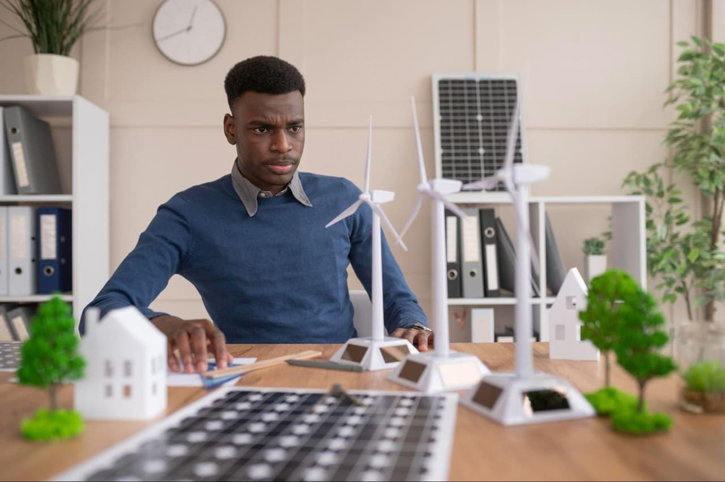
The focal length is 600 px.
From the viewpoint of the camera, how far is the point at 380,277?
3.65 ft

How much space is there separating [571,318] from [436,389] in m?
0.42

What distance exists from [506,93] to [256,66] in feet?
5.03

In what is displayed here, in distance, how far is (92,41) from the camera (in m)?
3.02

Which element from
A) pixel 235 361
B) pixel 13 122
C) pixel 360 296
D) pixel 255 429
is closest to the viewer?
pixel 255 429

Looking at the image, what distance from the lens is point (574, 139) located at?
3.08 metres

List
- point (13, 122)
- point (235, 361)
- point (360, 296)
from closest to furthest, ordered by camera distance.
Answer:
1. point (235, 361)
2. point (360, 296)
3. point (13, 122)

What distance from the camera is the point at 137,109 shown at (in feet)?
9.87

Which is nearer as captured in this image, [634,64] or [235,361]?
[235,361]

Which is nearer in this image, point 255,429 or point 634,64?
point 255,429

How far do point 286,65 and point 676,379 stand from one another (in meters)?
1.40

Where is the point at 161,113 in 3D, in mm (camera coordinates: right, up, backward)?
(-1011, 643, -3014)

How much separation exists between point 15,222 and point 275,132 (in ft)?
5.10

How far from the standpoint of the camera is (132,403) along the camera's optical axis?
2.66 ft

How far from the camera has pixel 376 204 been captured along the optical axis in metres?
1.13

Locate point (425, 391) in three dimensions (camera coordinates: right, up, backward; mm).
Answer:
(98, -236, -939)

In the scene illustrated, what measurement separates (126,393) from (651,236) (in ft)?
8.72

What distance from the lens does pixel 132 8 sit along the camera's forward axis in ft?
9.93

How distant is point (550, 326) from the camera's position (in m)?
1.26

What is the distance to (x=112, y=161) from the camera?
9.89ft

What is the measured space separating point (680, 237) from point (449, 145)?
4.20 ft

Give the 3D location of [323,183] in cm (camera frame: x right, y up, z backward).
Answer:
(-13, 19, -198)
